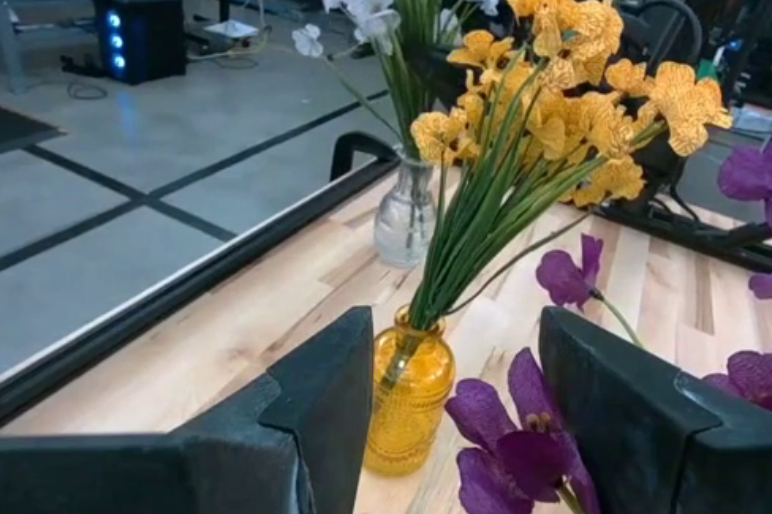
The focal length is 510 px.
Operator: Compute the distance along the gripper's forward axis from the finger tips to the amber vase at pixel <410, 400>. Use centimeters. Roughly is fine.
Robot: 19 cm
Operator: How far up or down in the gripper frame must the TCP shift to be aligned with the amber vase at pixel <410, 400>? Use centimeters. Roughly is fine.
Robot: 16 cm down
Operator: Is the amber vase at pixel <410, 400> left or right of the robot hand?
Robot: left
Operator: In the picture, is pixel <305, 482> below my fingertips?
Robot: yes
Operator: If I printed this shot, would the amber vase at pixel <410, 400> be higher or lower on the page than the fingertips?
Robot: lower
